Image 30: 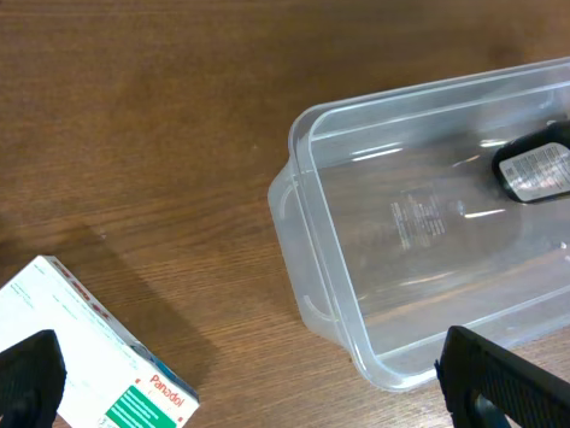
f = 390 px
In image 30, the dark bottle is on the right.
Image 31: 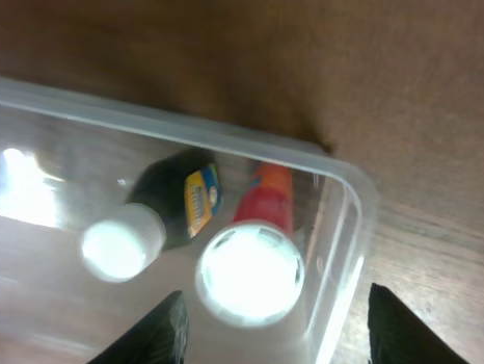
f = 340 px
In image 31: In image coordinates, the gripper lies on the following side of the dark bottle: right.
